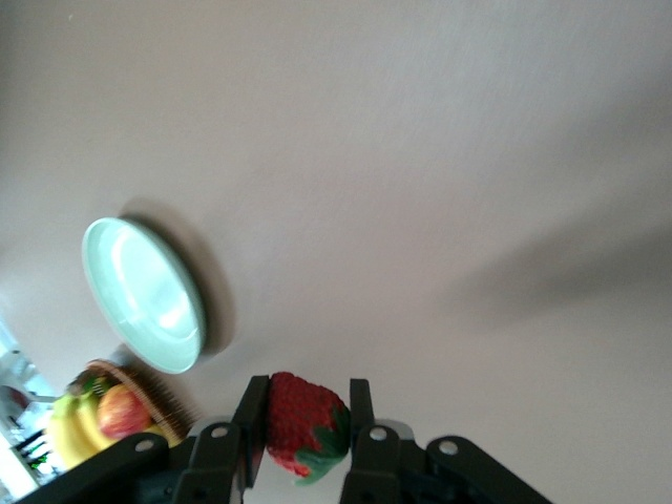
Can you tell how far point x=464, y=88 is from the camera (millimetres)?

About 220 millimetres.

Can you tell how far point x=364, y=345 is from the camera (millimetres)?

About 331 millimetres.

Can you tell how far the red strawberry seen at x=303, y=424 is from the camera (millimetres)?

About 133 millimetres.

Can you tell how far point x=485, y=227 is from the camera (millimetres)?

About 242 millimetres.

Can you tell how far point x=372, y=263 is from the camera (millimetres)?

About 296 millimetres.

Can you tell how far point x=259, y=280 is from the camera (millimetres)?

About 370 millimetres.

